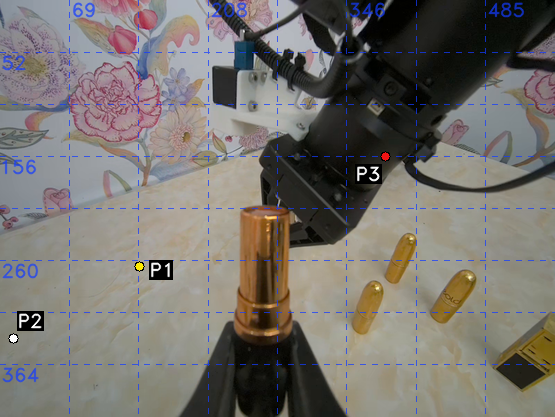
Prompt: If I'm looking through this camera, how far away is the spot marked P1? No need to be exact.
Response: Around 33 cm

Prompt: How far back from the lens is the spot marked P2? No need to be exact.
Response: Around 26 cm

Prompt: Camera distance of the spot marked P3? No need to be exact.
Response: Around 12 cm

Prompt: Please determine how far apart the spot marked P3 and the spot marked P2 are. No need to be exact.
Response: Around 42 cm

